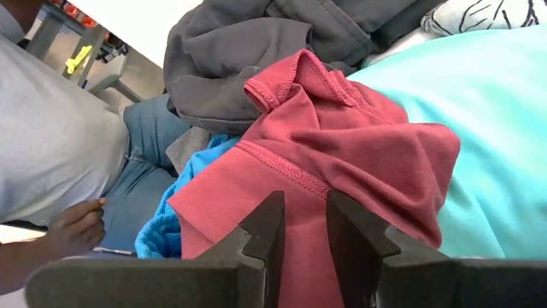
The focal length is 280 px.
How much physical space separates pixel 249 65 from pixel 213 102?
45 mm

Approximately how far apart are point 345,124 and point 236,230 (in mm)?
80

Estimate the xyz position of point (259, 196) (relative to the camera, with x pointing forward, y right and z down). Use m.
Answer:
(0.117, -0.007, 0.017)

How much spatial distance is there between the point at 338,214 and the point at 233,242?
0.037 m

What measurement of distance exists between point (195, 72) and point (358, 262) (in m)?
0.258

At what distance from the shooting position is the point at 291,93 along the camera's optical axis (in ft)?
0.450

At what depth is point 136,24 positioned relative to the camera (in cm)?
36.3

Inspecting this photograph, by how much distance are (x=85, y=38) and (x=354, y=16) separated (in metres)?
3.127

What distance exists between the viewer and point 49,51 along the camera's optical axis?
92.25 inches

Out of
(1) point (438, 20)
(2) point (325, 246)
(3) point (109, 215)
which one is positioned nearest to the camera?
(2) point (325, 246)

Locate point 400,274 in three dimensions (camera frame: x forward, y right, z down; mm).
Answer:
(53, 24, 23)

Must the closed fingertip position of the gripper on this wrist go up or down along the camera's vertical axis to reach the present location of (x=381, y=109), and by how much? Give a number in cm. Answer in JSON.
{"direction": "up", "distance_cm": 4.2}

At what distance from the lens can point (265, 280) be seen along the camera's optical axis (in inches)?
2.39

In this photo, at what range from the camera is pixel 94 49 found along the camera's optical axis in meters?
2.390

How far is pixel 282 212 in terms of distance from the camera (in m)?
0.087

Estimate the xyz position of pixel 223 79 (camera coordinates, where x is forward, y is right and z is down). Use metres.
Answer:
(0.253, -0.047, -0.069)

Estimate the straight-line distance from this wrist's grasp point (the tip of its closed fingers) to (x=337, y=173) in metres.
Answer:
0.018

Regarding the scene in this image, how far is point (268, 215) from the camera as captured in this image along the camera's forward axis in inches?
3.21

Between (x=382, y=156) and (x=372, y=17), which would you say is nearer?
(x=382, y=156)

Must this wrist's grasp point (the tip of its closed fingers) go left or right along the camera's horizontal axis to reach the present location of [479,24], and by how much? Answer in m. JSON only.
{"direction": "right", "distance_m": 0.143}

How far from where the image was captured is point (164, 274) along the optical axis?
1.35 inches

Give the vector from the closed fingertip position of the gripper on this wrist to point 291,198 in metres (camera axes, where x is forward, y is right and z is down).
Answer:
(0.004, -0.004, -0.001)

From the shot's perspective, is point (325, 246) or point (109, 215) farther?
point (109, 215)

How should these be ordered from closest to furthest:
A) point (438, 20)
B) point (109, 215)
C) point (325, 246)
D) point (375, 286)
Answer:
1. point (375, 286)
2. point (325, 246)
3. point (438, 20)
4. point (109, 215)

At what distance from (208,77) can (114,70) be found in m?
0.909

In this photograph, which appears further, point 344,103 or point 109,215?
point 109,215

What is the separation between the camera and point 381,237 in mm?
67
